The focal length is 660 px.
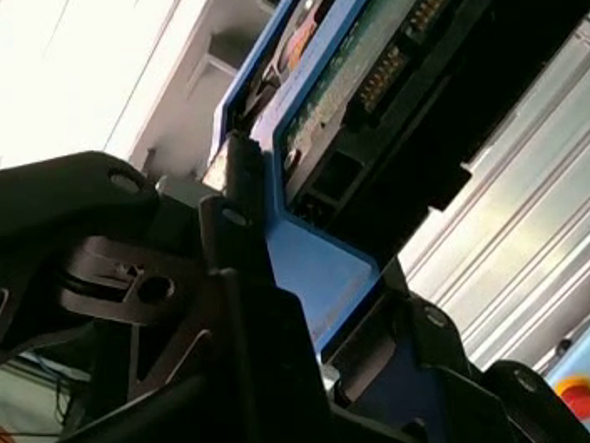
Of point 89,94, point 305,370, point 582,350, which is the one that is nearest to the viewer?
point 305,370

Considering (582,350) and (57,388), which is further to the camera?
(57,388)

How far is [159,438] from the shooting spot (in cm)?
7.2

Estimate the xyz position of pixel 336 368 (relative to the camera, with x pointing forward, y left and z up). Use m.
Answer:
(0.135, -0.008, -0.030)

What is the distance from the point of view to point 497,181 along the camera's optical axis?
50.5cm

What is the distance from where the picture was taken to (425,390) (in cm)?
10.4

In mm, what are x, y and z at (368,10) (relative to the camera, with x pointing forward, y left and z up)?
(144, -15, 45)

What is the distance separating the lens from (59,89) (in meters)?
0.455

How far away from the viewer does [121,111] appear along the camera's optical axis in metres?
0.465

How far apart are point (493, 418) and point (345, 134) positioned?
59mm

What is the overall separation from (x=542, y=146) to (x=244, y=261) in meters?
0.434

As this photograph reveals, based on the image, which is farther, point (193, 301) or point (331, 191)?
point (331, 191)

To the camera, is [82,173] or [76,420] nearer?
[82,173]

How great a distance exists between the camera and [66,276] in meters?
0.101

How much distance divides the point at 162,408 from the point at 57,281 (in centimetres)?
3.4

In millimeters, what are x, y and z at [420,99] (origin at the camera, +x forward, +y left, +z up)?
(126, -23, 22)

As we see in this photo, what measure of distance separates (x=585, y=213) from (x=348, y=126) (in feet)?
1.462

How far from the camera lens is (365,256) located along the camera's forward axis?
0.135m

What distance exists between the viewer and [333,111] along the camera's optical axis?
137mm

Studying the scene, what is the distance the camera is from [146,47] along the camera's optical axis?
0.445m

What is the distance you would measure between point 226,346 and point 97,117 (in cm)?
41.2

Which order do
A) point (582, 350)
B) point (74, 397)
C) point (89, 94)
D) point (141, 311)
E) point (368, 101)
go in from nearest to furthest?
point (141, 311) < point (368, 101) < point (89, 94) < point (582, 350) < point (74, 397)

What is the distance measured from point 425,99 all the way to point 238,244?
4.6 cm
